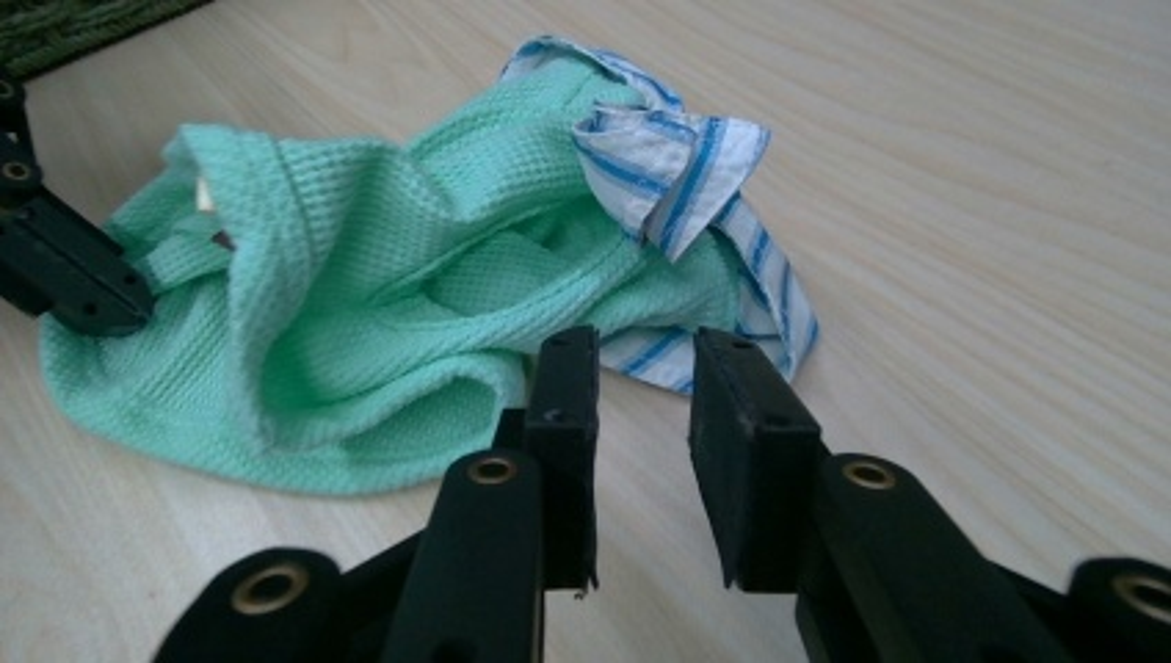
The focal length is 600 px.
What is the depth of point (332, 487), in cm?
15.4
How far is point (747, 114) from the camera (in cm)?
21.8
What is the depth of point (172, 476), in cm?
16.3
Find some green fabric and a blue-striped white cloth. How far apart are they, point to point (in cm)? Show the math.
Green fabric: pixel (318, 374), depth ≈ 15.0 cm
Blue-striped white cloth: pixel (669, 158), depth ≈ 13.6 cm
Offset across the image ≈ 9.9 cm
Depth offset = 15.0 − 13.6 = 1.4 cm
Straight-line distance = √(offset across the image² + depth offset²) = √(9.9² + 1.4²) = 10.0 cm
